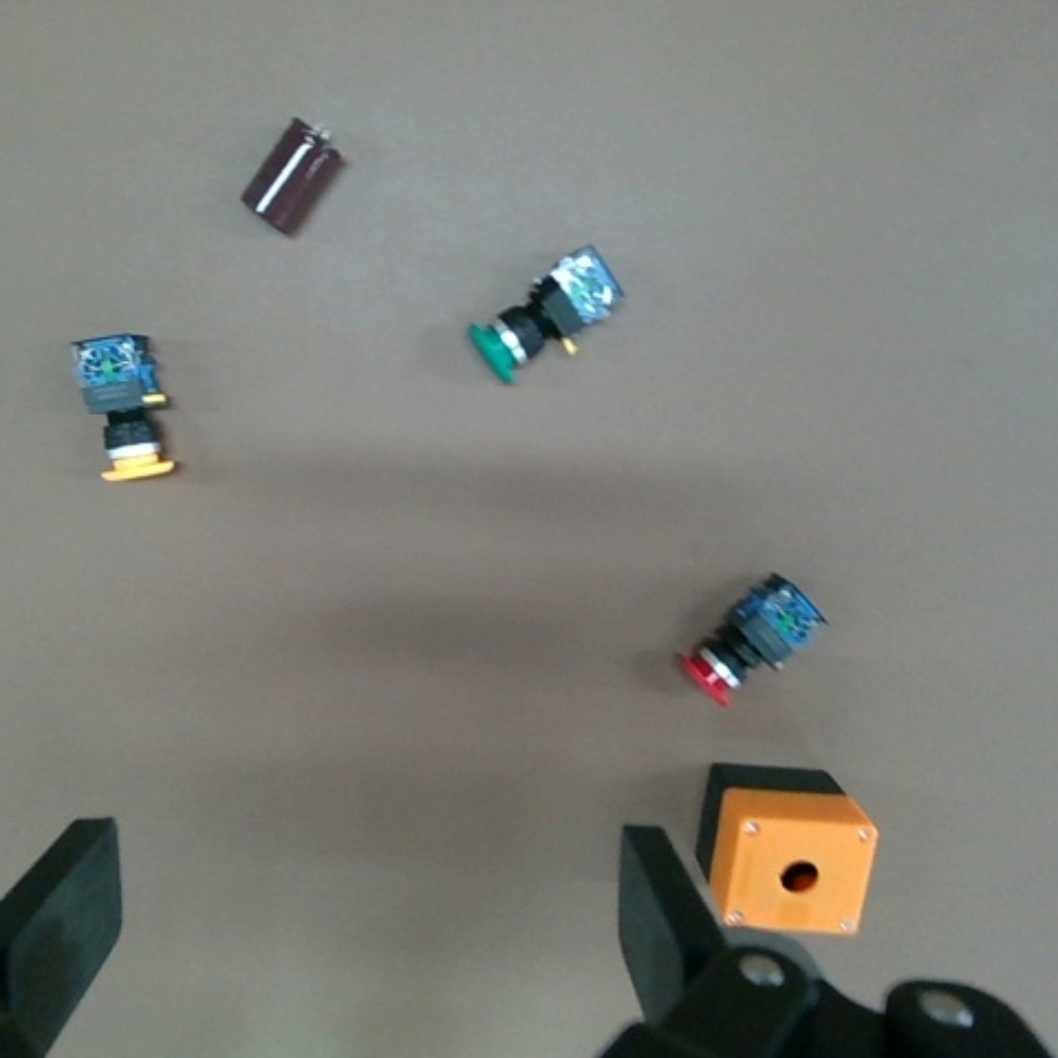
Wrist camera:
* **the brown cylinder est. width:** 3.2 cm.
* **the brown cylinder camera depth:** 43.5 cm.
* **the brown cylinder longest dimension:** 5.3 cm.
